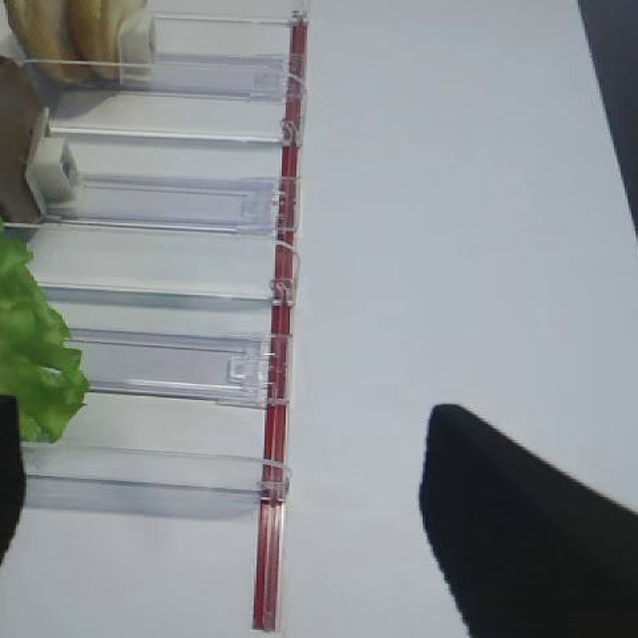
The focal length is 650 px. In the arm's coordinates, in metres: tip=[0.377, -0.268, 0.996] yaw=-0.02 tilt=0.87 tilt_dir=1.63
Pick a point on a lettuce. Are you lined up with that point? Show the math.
Lettuce: pixel (11, 352)
Spot straight below the gripper: (268, 556)
Gap right in the picture: about -0.106 m
Gap up in the picture: about 0.075 m
Picture right, in the arm's axes = (cos(yaw), sin(yaw)) = (cos(-0.02), sin(-0.02)) = (1.000, -0.020)
Picture up, in the arm's axes = (-sin(yaw), cos(yaw)) = (0.020, 1.000)
Move = gap right * picture right + gap up * picture up = -0.106 * (1.000, -0.020) + 0.075 * (0.020, 1.000) = (-0.104, 0.077) m
New position = tip + move = (0.377, -0.268) + (-0.104, 0.077) = (0.273, -0.191) m
Length of the move = sqrt((-0.104)^2 + 0.077^2) = 0.129 m
Lined up (within 0.02 m)? 0.129 >= 0.02, so no
